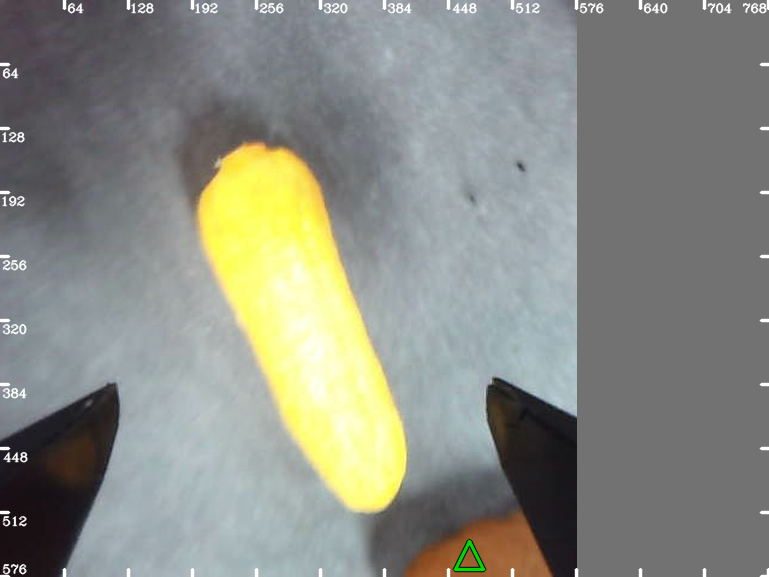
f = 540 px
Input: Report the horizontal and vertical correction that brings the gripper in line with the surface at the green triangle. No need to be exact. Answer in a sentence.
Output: Translate 7 cm right and 11 cm down.
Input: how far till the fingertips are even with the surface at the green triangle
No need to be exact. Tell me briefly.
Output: Approximately 6 cm.
